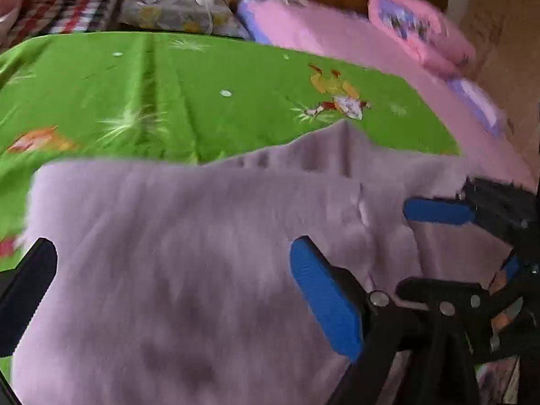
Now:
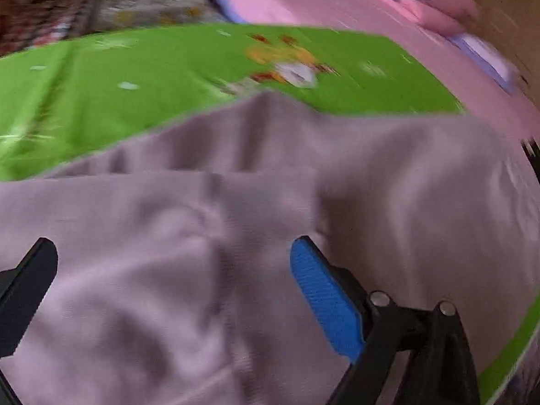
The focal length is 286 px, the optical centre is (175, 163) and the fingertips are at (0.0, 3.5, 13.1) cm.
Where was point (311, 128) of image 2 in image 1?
[375, 155]
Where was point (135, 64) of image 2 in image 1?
[218, 71]
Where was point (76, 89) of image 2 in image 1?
[177, 86]
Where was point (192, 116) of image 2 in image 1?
[308, 133]
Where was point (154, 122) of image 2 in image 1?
[263, 132]
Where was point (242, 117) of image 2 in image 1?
[337, 139]
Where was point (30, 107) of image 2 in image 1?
[134, 96]
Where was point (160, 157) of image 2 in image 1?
[296, 163]
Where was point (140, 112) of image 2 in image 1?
[245, 120]
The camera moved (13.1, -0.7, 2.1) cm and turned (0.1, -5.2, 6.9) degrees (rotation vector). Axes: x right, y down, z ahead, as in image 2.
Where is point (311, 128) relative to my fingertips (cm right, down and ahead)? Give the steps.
In image 1: (375, 155)
Lens distortion: too large to triangulate
Estimated depth ≈ 23.0 cm
Right of the camera ≈ 12.0 cm
Down from the camera ≈ -3.0 cm
From the fingertips = (right, down, depth) - fingertips = (12.0, -3.0, 23.0) - (0.0, 3.5, 13.1) = (12.0, -6.5, 9.9) cm
Between the fingers? no
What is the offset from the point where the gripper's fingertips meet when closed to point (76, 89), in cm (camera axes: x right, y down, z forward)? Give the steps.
In image 1: (177, 86)
Lens distortion: small
Without the rotation = (177, 86) rotated by (-0.1, 5.2, -6.9) degrees = (194, 85)
Parallax in x = 194 - 76 = 118 px
Pixels from centre = 194 - 175 = 19 px
Depth = (focal length × move right - pixels from centre × move ahead) / parallax = (286 × 13.1 - 19 × 2.1) / 118 = (3746.6 - 39.9) / 118 = 3706.7 / 118 = 31.4 cm
Right of the camera ≈ -11.6 cm
Down from the camera ≈ -8.7 cm
From the fingertips = (right, down, depth) - fingertips = (-11.6, -8.7, 31.4) - (0.0, 3.5, 13.1) = (-11.6, -12.2, 18.3) cm
Between the fingers? no
